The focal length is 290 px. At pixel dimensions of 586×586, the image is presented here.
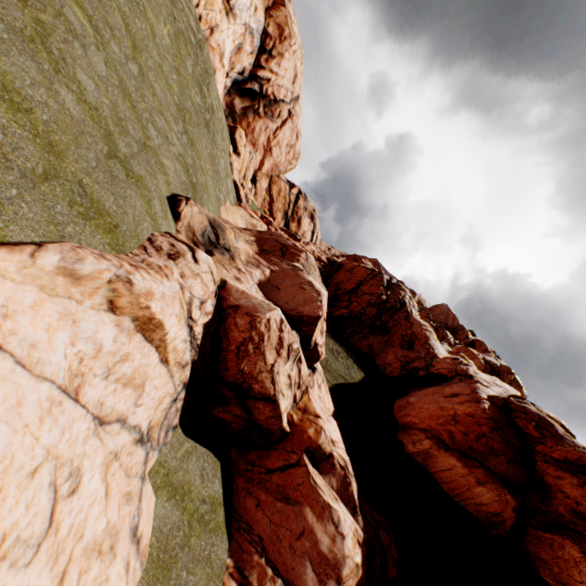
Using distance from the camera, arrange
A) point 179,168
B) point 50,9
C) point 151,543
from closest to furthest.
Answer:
point 151,543 < point 50,9 < point 179,168

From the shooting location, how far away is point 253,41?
3869 centimetres

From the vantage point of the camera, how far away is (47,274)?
217 inches

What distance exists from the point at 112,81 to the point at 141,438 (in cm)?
1242

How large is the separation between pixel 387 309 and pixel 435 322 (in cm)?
3770

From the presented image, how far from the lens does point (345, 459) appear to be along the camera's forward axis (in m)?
13.8

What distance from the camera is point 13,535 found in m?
3.99

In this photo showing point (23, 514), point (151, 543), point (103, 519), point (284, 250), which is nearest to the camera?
point (23, 514)

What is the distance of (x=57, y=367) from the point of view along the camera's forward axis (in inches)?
207

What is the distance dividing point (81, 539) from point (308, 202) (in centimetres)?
7101

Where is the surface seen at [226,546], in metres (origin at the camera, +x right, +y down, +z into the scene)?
(-2.14, 8.16, 9.45)

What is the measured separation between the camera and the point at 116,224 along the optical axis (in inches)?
331

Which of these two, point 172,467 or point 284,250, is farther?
point 284,250

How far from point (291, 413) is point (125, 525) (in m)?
7.87

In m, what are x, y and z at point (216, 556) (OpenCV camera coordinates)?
(-2.33, 8.03, 8.94)

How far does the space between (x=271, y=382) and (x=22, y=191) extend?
9.53m

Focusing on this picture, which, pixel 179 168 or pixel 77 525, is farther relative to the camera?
pixel 179 168

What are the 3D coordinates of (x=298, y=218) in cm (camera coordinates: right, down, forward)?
(107, -1578, 6197)

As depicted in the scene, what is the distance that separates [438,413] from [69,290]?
23418 millimetres

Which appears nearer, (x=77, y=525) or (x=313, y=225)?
(x=77, y=525)

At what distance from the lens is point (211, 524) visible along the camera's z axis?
30.7 ft

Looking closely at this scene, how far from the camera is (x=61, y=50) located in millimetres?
8820

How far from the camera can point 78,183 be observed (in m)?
7.61
